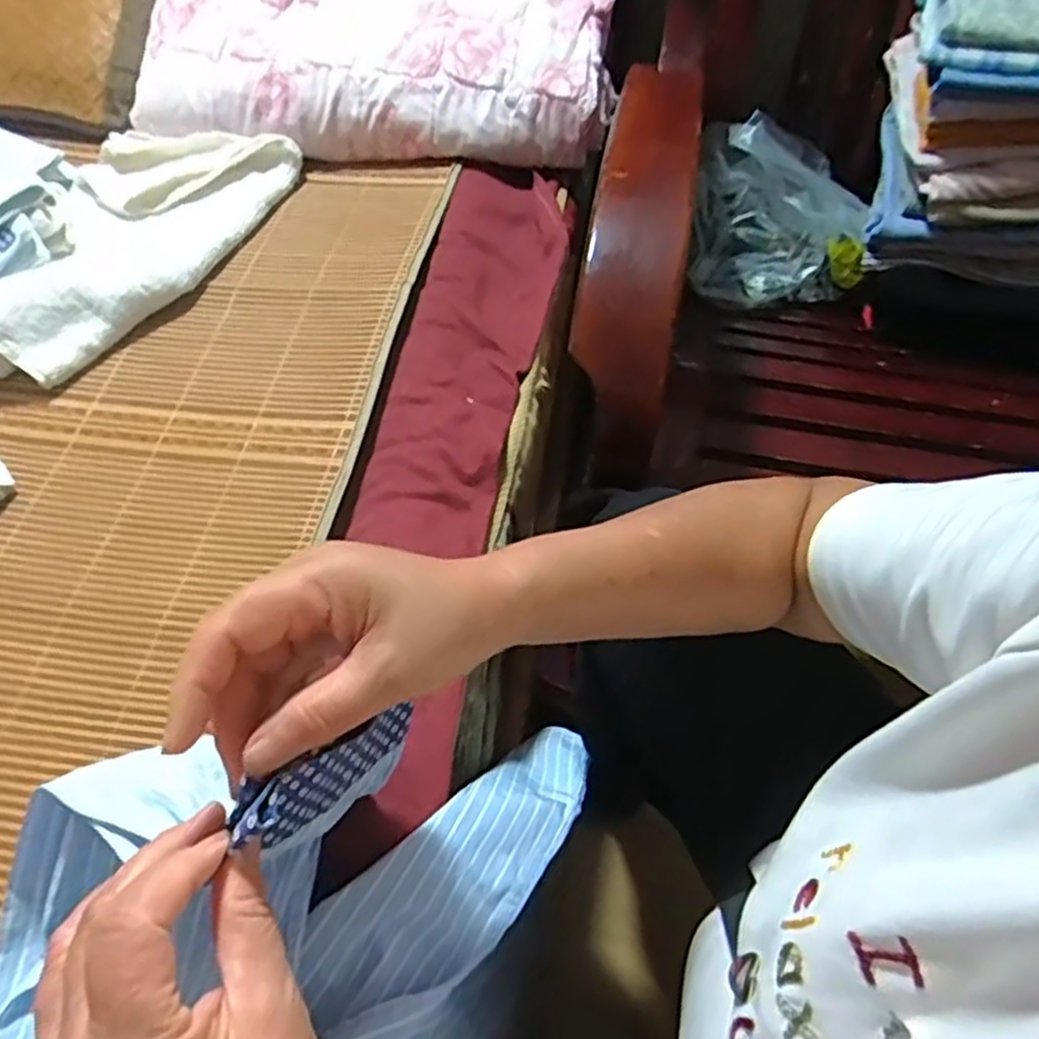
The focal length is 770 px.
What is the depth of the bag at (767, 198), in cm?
85.2
